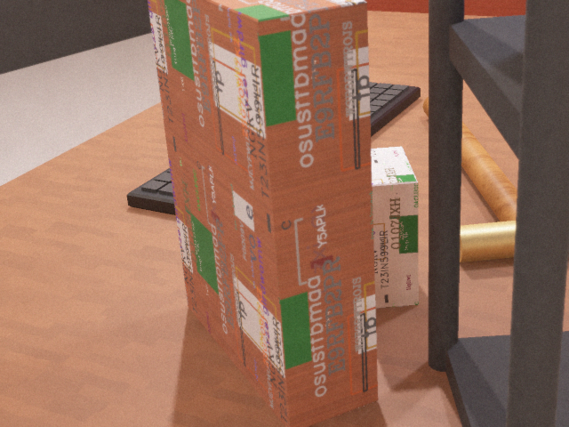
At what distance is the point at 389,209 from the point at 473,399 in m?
0.141

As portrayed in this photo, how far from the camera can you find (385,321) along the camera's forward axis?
0.580 metres

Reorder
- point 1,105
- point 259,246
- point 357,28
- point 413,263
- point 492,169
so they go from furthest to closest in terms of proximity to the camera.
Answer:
point 1,105 → point 492,169 → point 413,263 → point 259,246 → point 357,28

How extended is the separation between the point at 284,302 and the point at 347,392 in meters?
0.077

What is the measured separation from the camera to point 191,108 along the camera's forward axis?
1.641 ft

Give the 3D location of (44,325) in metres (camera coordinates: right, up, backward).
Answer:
(-0.163, -0.076, -0.605)

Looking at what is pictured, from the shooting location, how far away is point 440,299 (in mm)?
506

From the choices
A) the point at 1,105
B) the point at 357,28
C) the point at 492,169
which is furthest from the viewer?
the point at 1,105

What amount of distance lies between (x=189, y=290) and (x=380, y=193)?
0.145 metres

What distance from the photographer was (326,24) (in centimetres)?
40.4

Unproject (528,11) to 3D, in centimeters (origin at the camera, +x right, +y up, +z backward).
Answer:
(7.2, 6.0, -26.3)

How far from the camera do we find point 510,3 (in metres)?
1.296

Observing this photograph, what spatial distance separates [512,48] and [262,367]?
22.3cm

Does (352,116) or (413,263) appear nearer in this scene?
(352,116)

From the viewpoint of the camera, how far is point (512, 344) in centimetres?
31.2

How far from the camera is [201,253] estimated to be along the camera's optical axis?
0.552 metres

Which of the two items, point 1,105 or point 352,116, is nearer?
point 352,116

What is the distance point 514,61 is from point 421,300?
0.850 feet

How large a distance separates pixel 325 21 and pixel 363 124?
56 mm

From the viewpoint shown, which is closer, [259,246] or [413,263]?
[259,246]

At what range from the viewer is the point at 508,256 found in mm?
639

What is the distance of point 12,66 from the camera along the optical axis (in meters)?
3.623

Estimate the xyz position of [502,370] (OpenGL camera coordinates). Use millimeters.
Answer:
(121, -87, -495)
